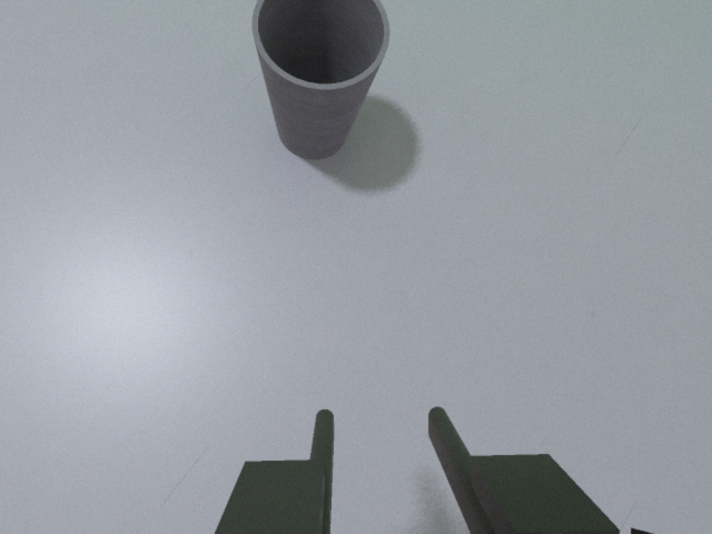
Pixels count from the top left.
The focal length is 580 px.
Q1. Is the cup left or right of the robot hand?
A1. left

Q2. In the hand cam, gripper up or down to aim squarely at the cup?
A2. up

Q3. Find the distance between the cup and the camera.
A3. 362 millimetres

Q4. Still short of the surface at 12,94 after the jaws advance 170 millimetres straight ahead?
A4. yes

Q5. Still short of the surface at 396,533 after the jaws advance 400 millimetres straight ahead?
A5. no

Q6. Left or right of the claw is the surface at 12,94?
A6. left

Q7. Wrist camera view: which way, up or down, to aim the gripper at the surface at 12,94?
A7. up

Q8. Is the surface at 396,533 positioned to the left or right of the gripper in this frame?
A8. right

